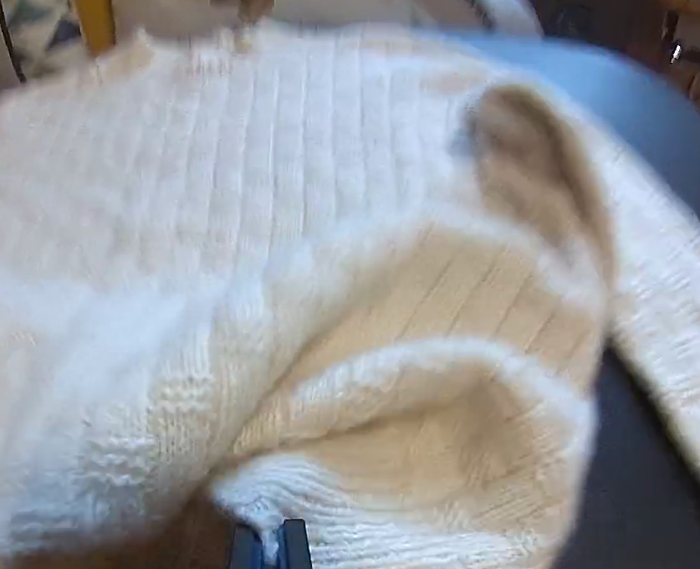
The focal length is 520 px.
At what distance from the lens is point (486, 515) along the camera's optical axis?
13.4 centimetres

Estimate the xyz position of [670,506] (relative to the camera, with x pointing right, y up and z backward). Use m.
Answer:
(0.122, -0.072, -0.149)

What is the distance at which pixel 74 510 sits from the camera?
10.8cm

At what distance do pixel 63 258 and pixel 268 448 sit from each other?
6.23 inches

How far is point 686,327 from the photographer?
0.672ft

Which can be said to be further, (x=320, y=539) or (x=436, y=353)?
(x=436, y=353)

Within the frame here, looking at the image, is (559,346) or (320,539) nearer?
(320,539)

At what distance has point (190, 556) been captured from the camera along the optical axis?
12.0 cm

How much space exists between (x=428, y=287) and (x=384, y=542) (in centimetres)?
8.9

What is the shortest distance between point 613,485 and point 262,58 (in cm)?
36.3

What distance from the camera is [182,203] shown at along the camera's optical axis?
0.816ft

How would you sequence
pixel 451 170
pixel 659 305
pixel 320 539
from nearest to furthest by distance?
pixel 320 539 < pixel 659 305 < pixel 451 170

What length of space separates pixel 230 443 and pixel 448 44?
372 mm

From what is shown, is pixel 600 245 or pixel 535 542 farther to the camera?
pixel 600 245

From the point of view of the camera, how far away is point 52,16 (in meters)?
0.691

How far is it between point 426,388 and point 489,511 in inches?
1.63

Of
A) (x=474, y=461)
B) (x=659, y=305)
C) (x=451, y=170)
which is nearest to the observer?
(x=474, y=461)

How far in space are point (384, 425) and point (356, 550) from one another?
4.2 cm

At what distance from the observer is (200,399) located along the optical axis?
12.6 centimetres

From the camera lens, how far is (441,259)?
18.1 cm

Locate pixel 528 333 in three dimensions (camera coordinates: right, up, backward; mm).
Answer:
(66, -16, -181)

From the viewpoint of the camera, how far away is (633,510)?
0.149 metres

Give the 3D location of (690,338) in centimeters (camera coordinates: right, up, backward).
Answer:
(16.0, -1.6, -20.1)
